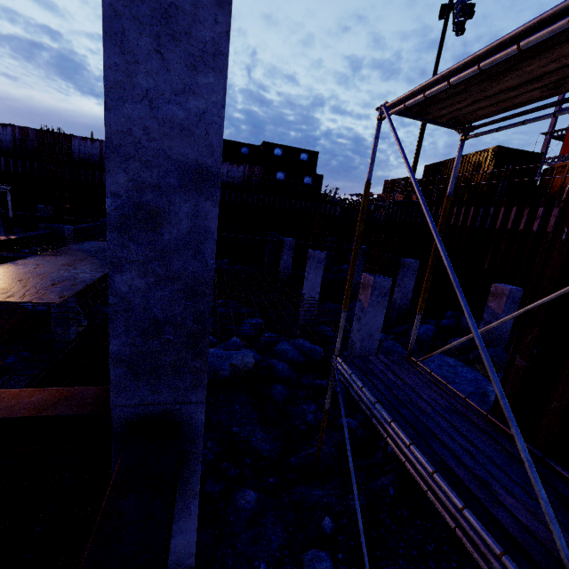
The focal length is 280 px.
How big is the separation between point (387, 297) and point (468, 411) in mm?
4444

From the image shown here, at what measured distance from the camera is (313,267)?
1276 cm

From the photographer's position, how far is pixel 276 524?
4.54m

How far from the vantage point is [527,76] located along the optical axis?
290cm

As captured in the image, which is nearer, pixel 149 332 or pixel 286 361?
pixel 149 332

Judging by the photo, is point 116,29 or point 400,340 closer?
point 116,29

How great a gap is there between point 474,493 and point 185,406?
280 centimetres

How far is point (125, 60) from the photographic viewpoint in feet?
4.71

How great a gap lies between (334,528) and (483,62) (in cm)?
593

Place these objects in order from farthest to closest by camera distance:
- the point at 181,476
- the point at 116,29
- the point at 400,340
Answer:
the point at 400,340
the point at 181,476
the point at 116,29

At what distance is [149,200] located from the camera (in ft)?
5.33

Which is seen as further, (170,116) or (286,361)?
(286,361)

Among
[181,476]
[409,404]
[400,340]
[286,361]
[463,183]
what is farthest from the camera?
[463,183]

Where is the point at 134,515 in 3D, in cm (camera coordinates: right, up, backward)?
(-74, -113, -140)

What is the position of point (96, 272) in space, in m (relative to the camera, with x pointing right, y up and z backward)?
(-3.51, 0.22, -5.31)

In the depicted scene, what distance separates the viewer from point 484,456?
3141 mm

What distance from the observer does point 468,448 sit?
3.23 meters

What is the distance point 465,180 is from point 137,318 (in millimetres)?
18256

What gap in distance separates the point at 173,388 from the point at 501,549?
8.99 feet

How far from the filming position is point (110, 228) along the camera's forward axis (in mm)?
1614

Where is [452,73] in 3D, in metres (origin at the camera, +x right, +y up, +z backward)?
(1.71, 2.16, -2.90)

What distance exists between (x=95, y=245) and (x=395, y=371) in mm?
8139

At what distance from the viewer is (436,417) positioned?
3.71m
